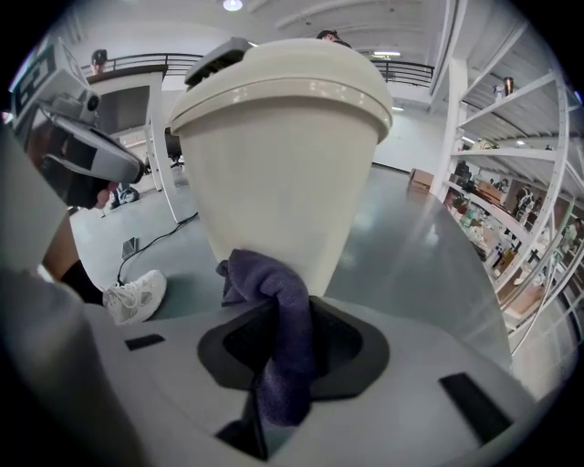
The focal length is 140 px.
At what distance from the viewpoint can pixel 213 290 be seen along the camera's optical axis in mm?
330

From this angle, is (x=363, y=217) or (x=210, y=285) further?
(x=363, y=217)

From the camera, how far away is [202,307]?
0.283m

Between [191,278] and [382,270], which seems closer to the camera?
[191,278]

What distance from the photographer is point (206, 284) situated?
13.61 inches

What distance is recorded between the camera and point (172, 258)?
0.410 m

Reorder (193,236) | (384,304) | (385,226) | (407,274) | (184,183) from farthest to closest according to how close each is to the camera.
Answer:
(184,183) > (385,226) > (193,236) > (407,274) > (384,304)

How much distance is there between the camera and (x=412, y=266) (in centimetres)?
42.8

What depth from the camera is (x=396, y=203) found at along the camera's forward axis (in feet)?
3.372

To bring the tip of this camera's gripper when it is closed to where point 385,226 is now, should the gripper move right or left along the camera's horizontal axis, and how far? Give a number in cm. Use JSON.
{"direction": "right", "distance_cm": 52.4}

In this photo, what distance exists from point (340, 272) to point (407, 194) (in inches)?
63.51

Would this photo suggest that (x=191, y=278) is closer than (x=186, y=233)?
Yes

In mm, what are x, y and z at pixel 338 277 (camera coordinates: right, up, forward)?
(139, -152, 400)

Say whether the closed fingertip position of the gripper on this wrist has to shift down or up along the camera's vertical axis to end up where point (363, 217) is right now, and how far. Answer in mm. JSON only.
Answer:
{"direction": "up", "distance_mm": 120}

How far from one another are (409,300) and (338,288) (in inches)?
9.09

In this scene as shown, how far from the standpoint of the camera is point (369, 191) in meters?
1.235

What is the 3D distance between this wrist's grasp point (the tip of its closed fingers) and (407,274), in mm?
524

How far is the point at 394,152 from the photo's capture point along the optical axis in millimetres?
3955

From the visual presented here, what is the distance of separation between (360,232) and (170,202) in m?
0.939

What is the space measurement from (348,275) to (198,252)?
0.538 m

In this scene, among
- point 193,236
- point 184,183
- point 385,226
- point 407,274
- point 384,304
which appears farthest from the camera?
point 184,183

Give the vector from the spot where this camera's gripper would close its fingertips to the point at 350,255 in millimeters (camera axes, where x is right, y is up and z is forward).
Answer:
(222, -48, 379)

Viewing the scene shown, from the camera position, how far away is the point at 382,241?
568 mm

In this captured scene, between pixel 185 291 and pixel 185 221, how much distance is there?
46.6cm

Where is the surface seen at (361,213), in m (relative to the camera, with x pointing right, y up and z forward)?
(0.429, 0.094, 0.805)

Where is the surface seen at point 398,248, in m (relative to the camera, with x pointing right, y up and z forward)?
(0.469, -0.088, 0.523)

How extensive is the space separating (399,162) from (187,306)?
6.174 metres
